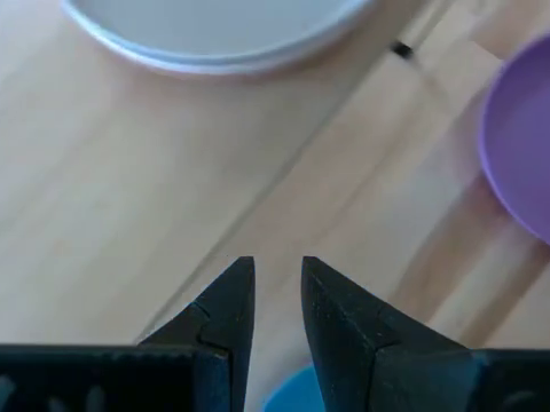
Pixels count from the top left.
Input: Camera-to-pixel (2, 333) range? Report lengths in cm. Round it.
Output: In camera coordinates, pixel (2, 333) has a depth of 17 cm.
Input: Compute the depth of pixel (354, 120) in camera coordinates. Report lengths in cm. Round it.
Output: The camera sees pixel (354, 120) at a depth of 34 cm.
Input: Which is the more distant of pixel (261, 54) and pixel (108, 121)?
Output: Comparing pixel (108, 121) and pixel (261, 54), the more distant object is pixel (108, 121).
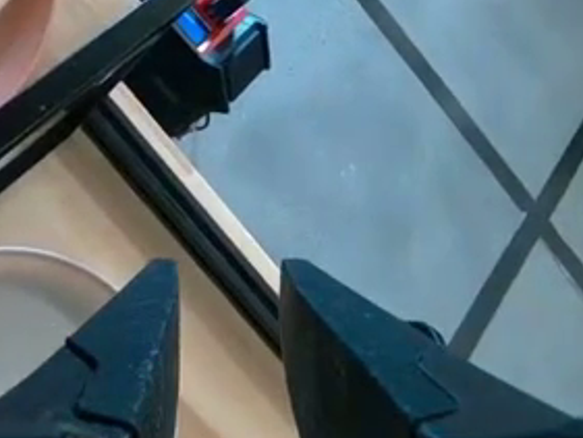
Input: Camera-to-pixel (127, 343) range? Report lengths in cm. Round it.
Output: In camera coordinates, pixel (127, 343) has a depth of 7 cm.
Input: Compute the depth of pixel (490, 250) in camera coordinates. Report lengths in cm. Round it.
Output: The camera sees pixel (490, 250) at a depth of 197 cm.
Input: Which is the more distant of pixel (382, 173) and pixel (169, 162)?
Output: Comparing pixel (169, 162) and pixel (382, 173), the more distant object is pixel (382, 173).
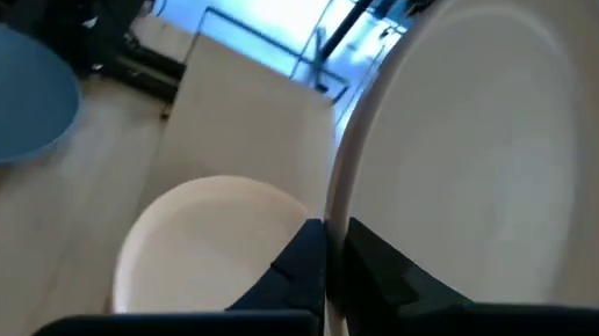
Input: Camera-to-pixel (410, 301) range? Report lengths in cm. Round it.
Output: In camera coordinates, pixel (410, 301) has a depth of 6 cm.
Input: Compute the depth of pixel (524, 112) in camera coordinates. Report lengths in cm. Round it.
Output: The camera sees pixel (524, 112) at a depth of 16 cm.
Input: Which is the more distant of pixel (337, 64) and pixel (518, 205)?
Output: Comparing pixel (518, 205) and pixel (337, 64), the more distant object is pixel (337, 64).
